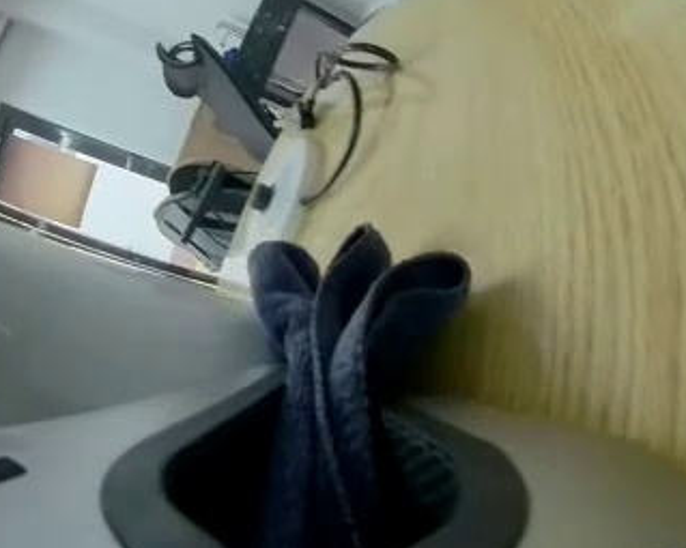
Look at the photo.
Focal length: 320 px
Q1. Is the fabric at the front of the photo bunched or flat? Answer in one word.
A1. Bunched

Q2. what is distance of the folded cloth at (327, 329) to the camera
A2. Approx. 0.099 m

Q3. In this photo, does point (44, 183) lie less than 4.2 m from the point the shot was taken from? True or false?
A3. True

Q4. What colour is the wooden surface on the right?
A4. The wooden surface is a light yellowish tan.

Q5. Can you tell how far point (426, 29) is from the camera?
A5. Approx. 0.158 m

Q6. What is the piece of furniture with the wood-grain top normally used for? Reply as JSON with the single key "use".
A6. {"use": "putting things on and working at"}

